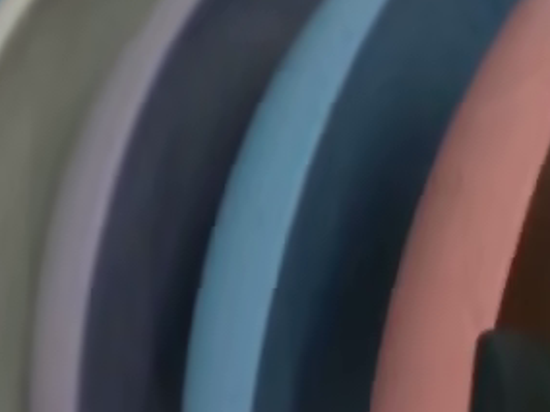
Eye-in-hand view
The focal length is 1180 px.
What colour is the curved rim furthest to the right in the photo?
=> It is a salmon pink colour.
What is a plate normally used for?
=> Serving food
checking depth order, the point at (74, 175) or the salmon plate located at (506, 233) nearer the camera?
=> I'd say the salmon plate located at (506, 233).
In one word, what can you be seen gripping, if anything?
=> Nothing
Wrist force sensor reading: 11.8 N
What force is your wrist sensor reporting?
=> 11.8 N
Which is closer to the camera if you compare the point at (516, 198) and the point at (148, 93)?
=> Going with the point at (516, 198).
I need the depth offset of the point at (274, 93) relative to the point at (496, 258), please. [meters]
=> Around 0.030 meters deeper.
